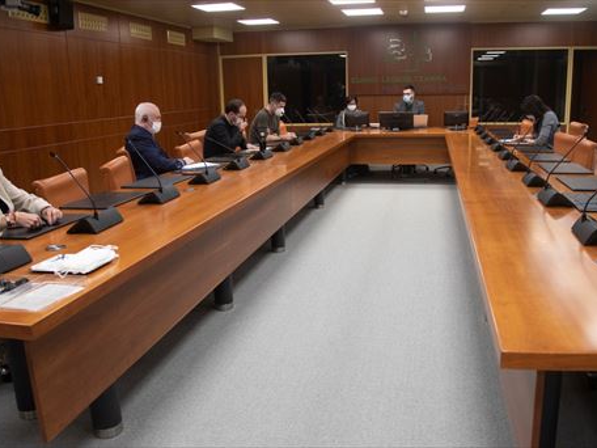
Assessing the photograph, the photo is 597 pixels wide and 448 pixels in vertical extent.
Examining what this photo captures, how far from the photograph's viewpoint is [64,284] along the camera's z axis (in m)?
1.88

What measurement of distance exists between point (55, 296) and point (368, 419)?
1258mm

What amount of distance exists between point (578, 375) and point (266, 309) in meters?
1.74

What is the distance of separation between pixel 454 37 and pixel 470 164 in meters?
6.72

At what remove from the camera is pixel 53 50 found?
701 cm

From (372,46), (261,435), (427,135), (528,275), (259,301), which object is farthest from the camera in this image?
(372,46)

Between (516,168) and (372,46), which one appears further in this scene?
(372,46)

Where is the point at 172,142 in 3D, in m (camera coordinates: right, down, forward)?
(-2.17, -1.41, 10.01)

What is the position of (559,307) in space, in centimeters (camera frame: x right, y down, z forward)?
(73, 23, 157)

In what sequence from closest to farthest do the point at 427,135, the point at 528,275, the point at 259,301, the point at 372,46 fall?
the point at 528,275 < the point at 259,301 < the point at 427,135 < the point at 372,46

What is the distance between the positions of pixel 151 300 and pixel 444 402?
51.1 inches

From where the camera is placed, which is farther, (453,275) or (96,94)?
(96,94)

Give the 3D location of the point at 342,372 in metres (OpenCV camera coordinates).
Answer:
(0.20, 0.69, 2.66)

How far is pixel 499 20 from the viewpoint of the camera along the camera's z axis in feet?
33.1

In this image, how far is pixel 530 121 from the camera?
6.63 meters

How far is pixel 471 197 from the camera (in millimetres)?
3237

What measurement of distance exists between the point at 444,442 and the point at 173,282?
1347mm

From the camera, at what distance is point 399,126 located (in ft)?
26.5

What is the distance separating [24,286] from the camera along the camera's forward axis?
187 centimetres

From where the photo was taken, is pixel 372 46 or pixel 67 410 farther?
pixel 372 46

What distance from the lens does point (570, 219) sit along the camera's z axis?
8.48 ft

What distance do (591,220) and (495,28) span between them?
9.14m

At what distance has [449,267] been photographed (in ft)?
13.5
